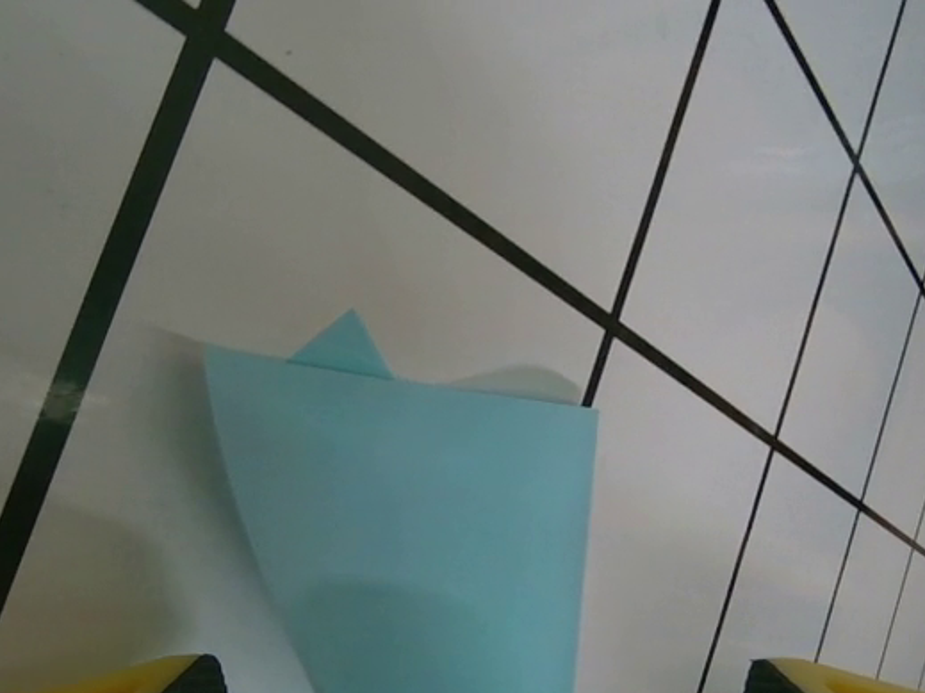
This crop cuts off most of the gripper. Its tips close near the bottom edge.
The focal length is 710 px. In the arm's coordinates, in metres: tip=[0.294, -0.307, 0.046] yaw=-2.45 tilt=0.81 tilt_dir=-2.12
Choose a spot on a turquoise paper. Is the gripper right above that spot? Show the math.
Turquoise paper: at (416, 515)
Going straight down, the gripper lands at: (331, 599)
Offset right in the picture ≈ 0.018 m
Offset up in the picture ≈ 0.011 m
Picture right, in the arm's axes = (cos(yaw), sin(yaw)) = (cos(-2.45), sin(-2.45)) = (-0.770, -0.638)
Picture up, in the arm's axes = (-sin(yaw), cos(yaw)) = (0.638, -0.770)
Move = offset right × picture right + offset up × picture up = 0.018 × (-0.770, -0.638) + 0.011 × (0.638, -0.770) = (-0.007, -0.020) m
New position = tip + move = (0.294, -0.307) + (-0.007, -0.020) = (0.287, -0.327) m
Length of the move = √((-0.007)² + (-0.020)²) = 0.021 m
Lined up (within 0.02 m)? 0.021 ≥ 0.02, so no
